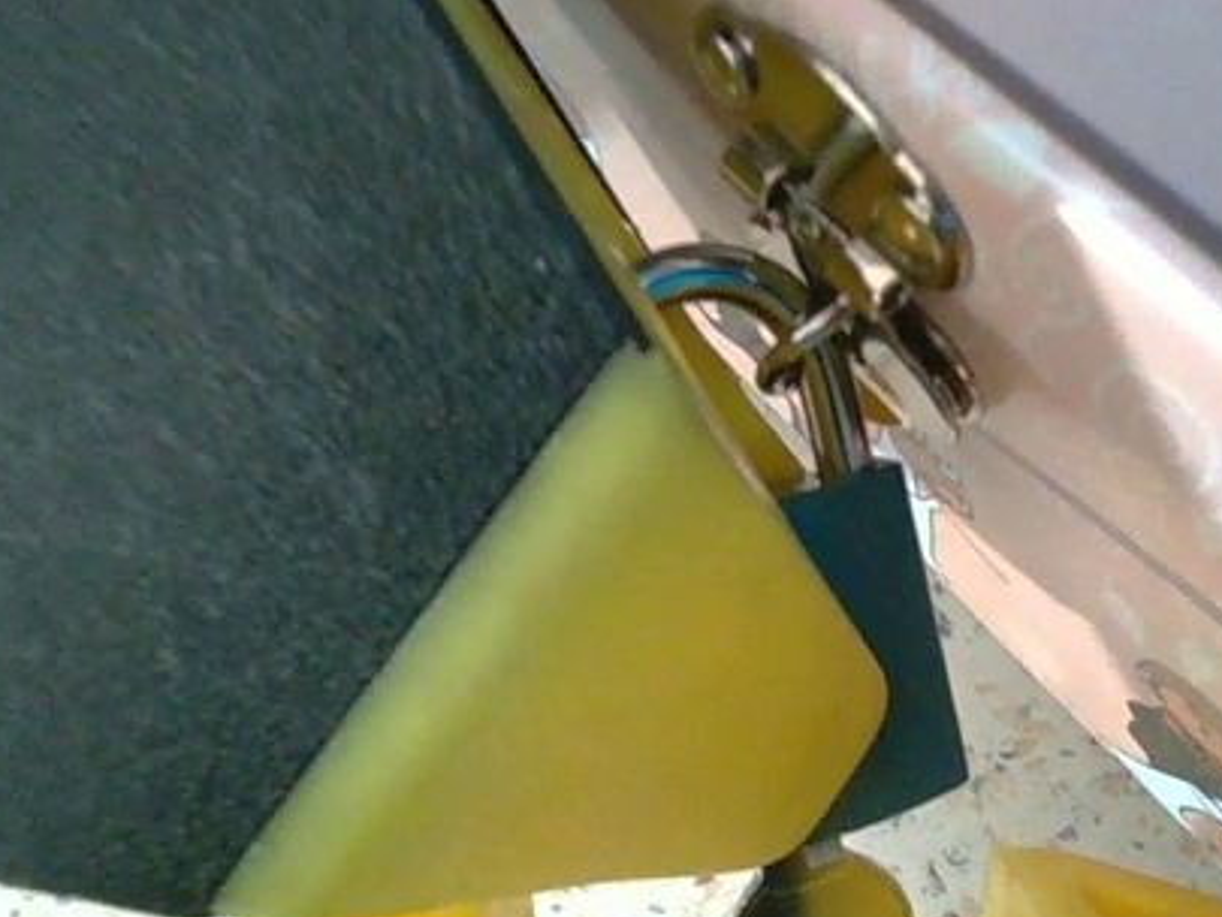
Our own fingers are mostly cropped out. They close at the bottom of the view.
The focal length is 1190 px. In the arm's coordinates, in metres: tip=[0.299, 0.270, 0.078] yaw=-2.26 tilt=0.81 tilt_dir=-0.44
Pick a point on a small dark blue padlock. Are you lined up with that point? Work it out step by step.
Small dark blue padlock: pixel (849, 523)
Where the gripper would land, going straight down: (755, 906)
Error right in the picture ~ 0.012 m
Error up in the picture ~ 0.024 m
Picture right, in the arm's axes = (cos(yaw), sin(yaw)) = (cos(-2.26), sin(-2.26)) = (-0.636, -0.772)
Picture up, in the arm's axes = (-sin(yaw), cos(yaw)) = (0.772, -0.636)
Move = error right * picture right + error up * picture up = 0.012 * (-0.636, -0.772) + 0.024 * (0.772, -0.636) = (0.011, -0.025) m
New position = tip + move = (0.299, 0.270) + (0.011, -0.025) = (0.310, 0.245) m
Length of the move = sqrt(0.011**2 + (-0.025)**2) = 0.027 m
Lined up (within 0.02 m)? 0.027 >= 0.02, so no
